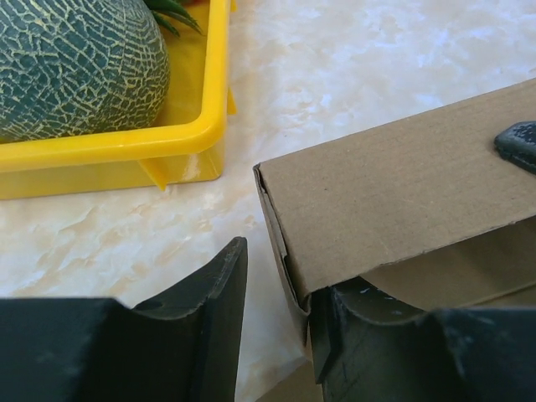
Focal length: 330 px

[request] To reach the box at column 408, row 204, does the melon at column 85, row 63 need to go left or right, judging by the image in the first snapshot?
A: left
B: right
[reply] B
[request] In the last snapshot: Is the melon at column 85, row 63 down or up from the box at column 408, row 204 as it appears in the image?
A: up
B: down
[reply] A
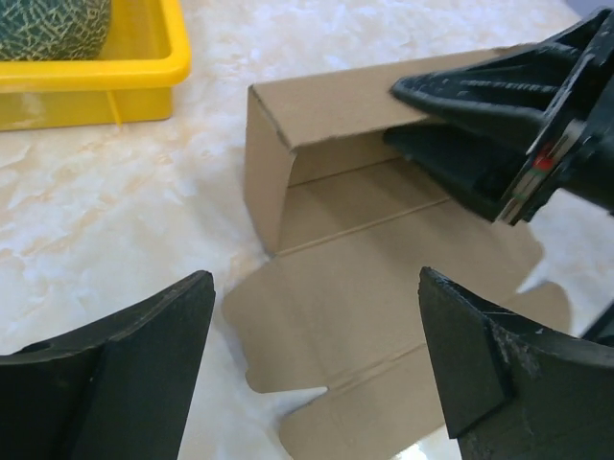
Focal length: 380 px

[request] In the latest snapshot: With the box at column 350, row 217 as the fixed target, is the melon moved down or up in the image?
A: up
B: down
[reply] B
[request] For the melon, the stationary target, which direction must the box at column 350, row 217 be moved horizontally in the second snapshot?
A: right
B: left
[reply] B
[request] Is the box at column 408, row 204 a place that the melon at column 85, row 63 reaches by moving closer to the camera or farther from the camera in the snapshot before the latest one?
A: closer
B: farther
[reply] A
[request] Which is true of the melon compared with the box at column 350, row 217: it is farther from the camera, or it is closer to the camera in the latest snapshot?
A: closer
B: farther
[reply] A
